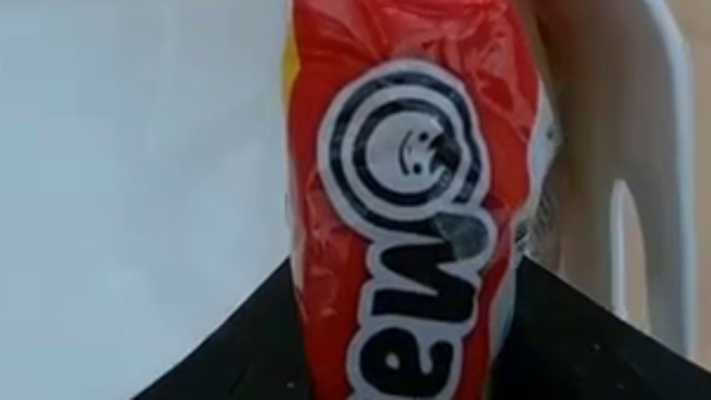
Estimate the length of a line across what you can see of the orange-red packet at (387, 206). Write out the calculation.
True span ≈ 2.1 cm
Endpoints: (290, 209), (534, 203)
Span in pixels = sqrt((534 - 290)^2 + (209 - 203)^2) = 244 px
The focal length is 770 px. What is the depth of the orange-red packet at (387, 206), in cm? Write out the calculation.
Distance from the camera = focal length * true span / span in pixels = 770 * 2.1 / 244 = 6.6 cm
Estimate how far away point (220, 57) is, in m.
0.169
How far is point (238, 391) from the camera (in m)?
0.063
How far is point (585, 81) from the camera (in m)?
0.154
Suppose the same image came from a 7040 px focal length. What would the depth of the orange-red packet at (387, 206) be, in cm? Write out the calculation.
Distance from the camera = focal length * true span / span in pixels = 7040 * 2.1 / 244 = 60.6 cm
